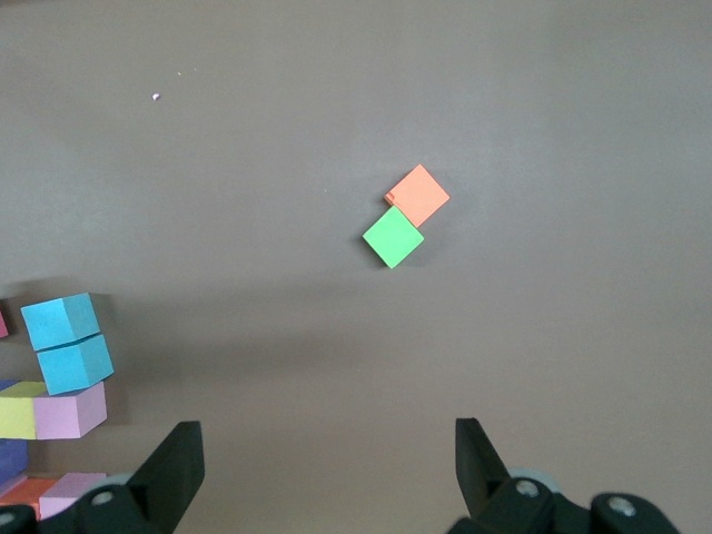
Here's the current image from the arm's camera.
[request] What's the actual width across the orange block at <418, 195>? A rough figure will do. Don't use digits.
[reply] Six centimetres
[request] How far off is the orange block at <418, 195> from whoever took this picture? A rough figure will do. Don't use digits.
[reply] Fifty-six centimetres
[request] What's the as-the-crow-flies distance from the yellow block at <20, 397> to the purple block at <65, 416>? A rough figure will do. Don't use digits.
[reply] Seven centimetres
